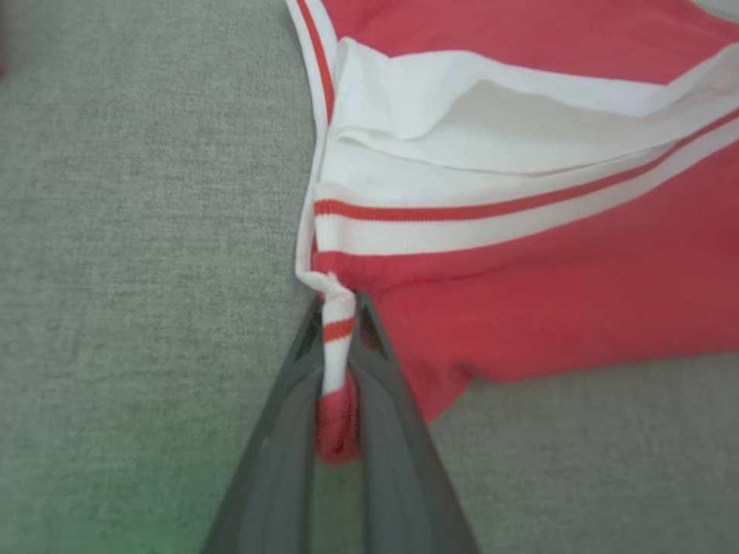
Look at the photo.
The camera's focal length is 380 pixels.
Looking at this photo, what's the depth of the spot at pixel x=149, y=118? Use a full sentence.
Looking through the camera, the spot at pixel x=149, y=118 is about 112 millimetres away.
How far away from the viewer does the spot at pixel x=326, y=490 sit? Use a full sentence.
Measured from the camera, the spot at pixel x=326, y=490 is 83 millimetres away.
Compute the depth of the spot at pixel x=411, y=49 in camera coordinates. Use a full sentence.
In camera coordinates, the spot at pixel x=411, y=49 has a depth of 151 millimetres.
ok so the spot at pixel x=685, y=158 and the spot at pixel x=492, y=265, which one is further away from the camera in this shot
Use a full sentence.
Between the spot at pixel x=492, y=265 and the spot at pixel x=685, y=158, the one that lies farther from the camera is the spot at pixel x=685, y=158.
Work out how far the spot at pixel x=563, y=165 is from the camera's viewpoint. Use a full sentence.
The spot at pixel x=563, y=165 is at a depth of 139 millimetres.
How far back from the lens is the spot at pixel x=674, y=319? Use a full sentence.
From the look of it, the spot at pixel x=674, y=319 is 122 millimetres from the camera.
